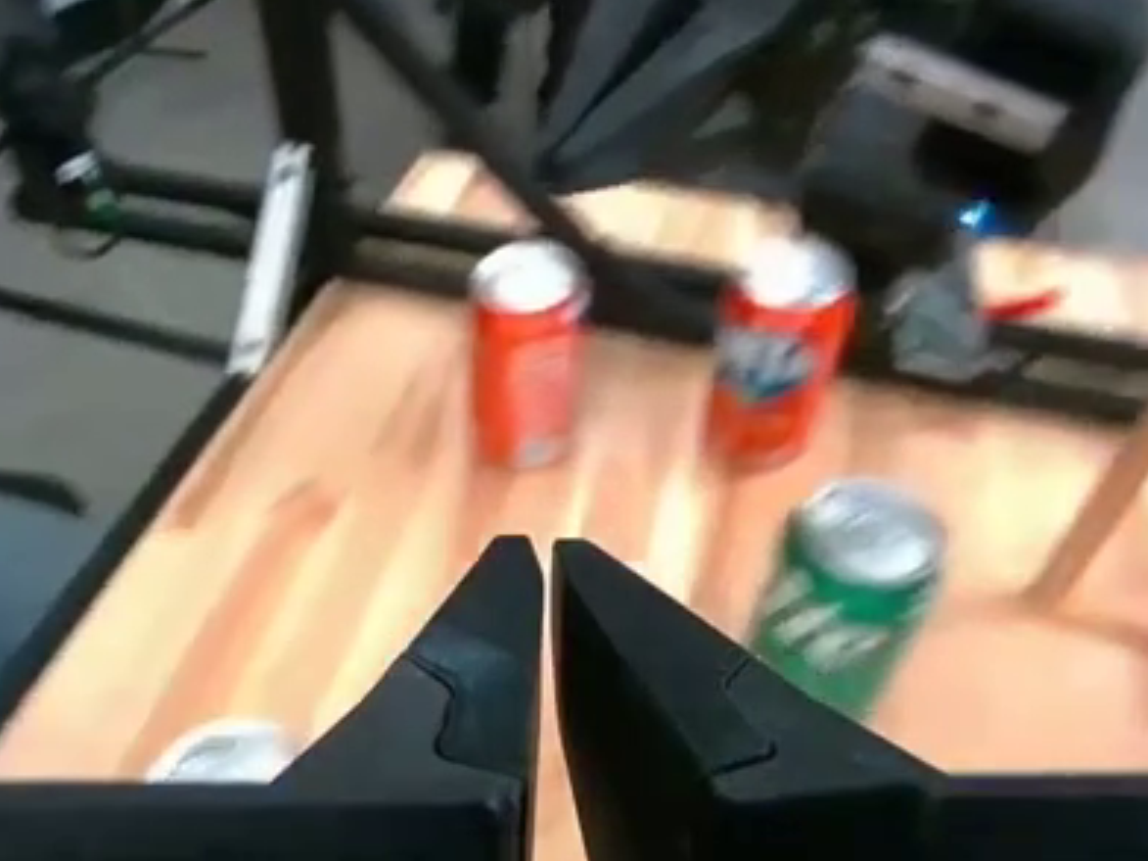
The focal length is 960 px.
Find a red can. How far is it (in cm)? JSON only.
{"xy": [527, 280], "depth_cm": 49.8}
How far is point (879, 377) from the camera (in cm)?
60.9
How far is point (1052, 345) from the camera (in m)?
0.60
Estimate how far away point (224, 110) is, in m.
2.70
